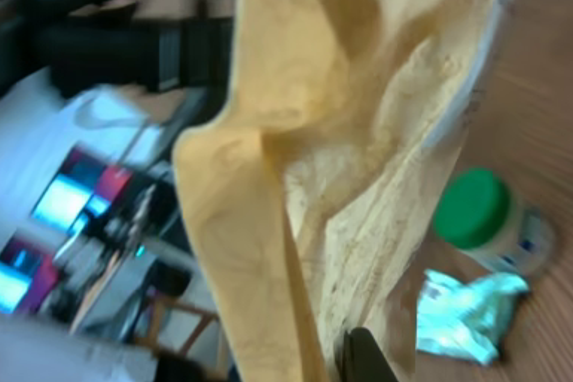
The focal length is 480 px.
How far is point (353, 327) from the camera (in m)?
0.092
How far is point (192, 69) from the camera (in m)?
0.387
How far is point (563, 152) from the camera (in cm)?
44.9
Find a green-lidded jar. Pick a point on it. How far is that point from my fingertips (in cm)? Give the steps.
Where the fingertips would meet: at (344, 352), depth ~ 9.5 cm
Green-lidded jar: at (487, 222), depth ~ 35.7 cm
Forward = object depth - fingertip depth = 35.7 - 9.5 = 26.2 cm
Right of the fingertips ~ 10.5 cm
Down from the fingertips ~ 0.0 cm
Distance = sqrt(forward**2 + right**2 + down**2) = sqrt(26.2**2 + 10.5**2 + 0.0**2) = 28.2 cm
